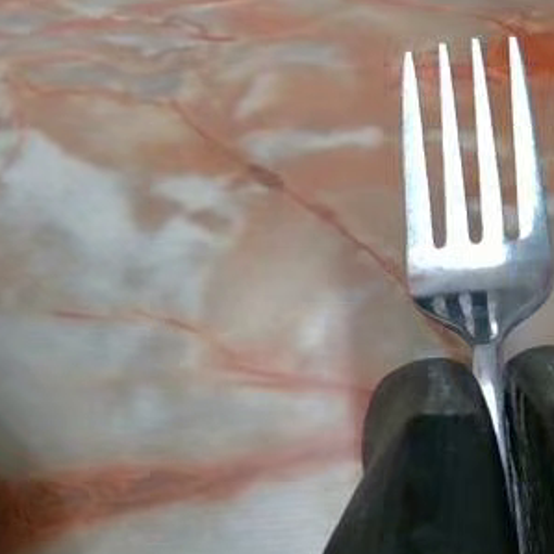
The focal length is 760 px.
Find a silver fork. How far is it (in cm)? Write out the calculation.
Location: (480, 286)
Edge pixels: (406, 255), (550, 250)
Apparent size = √((550 - 406)² + (255 - 250)²) = 144 px
True size ≈ 2.3 cm
Depth = focal length · true size / apparent size = 760 · 2.3 / 144 = 12.1 cm
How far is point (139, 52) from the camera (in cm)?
23.1
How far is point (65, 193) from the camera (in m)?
0.195
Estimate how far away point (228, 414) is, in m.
0.154
